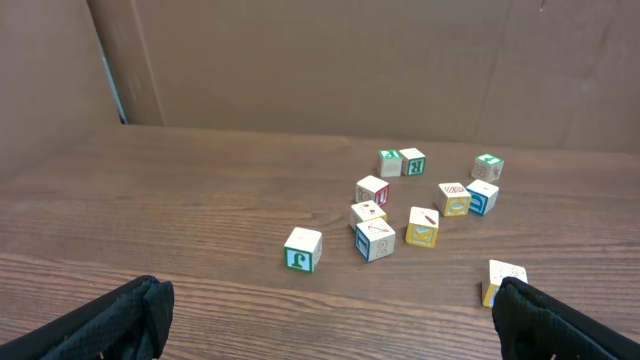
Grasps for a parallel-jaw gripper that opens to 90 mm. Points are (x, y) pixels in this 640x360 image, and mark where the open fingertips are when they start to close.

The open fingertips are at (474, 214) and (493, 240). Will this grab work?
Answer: No

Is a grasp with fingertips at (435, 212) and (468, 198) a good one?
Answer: No

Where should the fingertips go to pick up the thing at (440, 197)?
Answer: [[434, 191], [466, 221]]

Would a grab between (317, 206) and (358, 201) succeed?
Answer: No

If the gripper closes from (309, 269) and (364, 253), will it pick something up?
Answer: No

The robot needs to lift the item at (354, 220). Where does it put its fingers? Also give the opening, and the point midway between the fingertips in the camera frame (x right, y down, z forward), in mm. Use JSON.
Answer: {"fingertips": [[343, 247], [392, 224]], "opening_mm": 70, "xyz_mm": [53, 60, 360]}

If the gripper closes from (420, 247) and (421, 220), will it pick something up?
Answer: Yes

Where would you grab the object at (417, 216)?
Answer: [[397, 228], [445, 237]]

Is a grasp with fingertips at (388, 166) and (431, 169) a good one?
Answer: No

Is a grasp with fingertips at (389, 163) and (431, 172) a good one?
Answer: No

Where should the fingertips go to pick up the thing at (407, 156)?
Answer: [[372, 161], [387, 178]]

